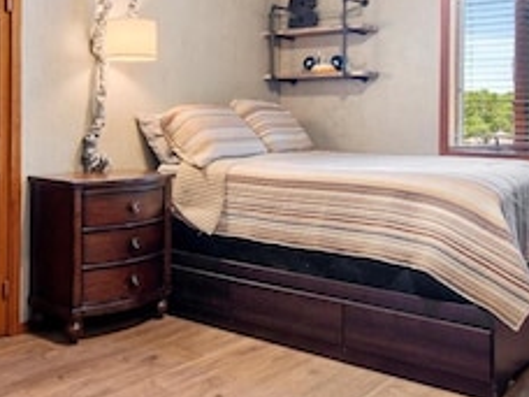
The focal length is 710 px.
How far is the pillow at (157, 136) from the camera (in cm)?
421.5
